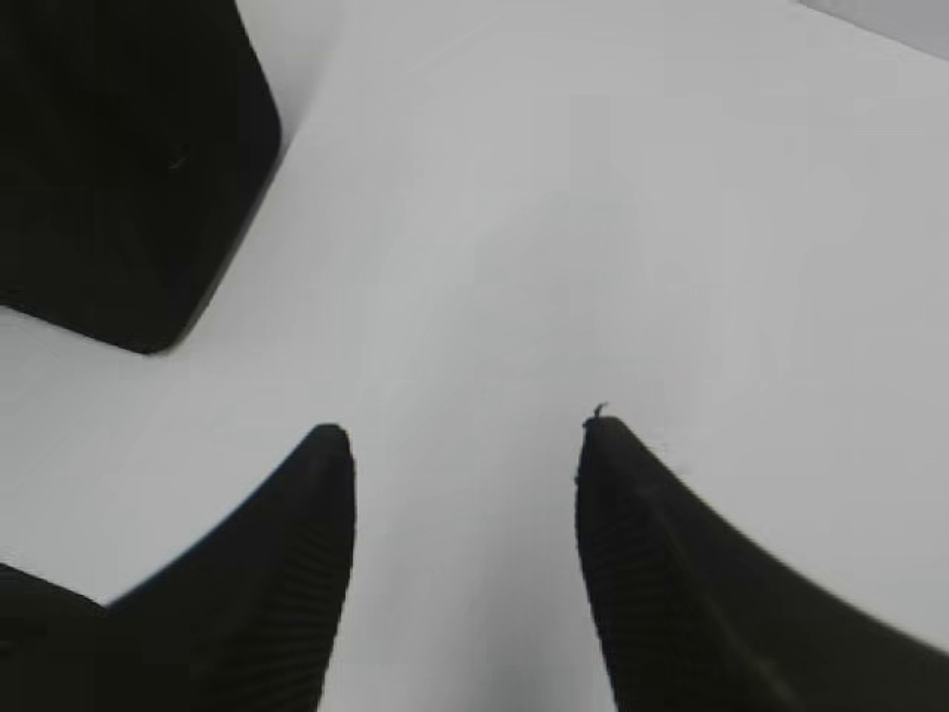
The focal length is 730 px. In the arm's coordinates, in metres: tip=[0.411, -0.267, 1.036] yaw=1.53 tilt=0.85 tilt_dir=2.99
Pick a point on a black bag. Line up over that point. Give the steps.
Black bag: at (126, 163)
Where the gripper would land: (392, 594)
Error right in the picture: about -0.116 m
Error up in the picture: about 0.154 m
Picture right, in the arm's axes = (cos(yaw), sin(yaw)) = (cos(1.53), sin(1.53)) = (0.041, 0.999)
Picture up, in the arm's axes = (-sin(yaw), cos(yaw)) = (-0.999, 0.041)
Move = error right * picture right + error up * picture up = -0.116 * (0.041, 0.999) + 0.154 * (-0.999, 0.041) = (-0.159, -0.110) m
New position = tip + move = (0.411, -0.267) + (-0.159, -0.110) = (0.252, -0.377) m
Length of the move = sqrt((-0.159)^2 + (-0.110)^2) = 0.193 m
Lined up to begin with (within 0.02 m)? 0.193 >= 0.02, so no
